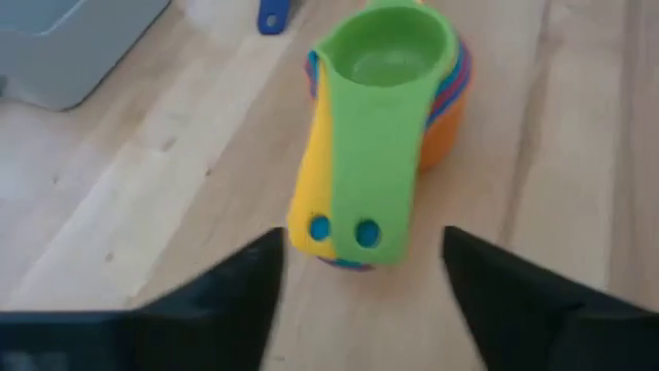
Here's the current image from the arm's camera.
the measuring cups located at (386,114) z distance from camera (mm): 151
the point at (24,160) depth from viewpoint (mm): 294
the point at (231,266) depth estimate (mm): 77
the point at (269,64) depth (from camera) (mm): 285
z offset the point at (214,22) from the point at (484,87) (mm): 109
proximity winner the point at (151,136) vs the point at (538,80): point at (538,80)
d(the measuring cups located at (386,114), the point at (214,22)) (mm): 270
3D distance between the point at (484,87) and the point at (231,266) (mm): 215
